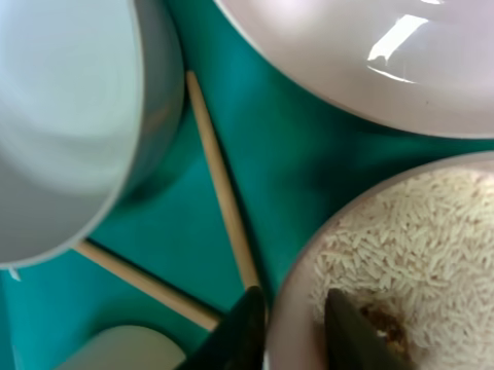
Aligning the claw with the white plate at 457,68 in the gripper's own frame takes 54mm to the right and 60mm up.
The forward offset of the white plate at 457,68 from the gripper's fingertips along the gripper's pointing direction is 44mm.
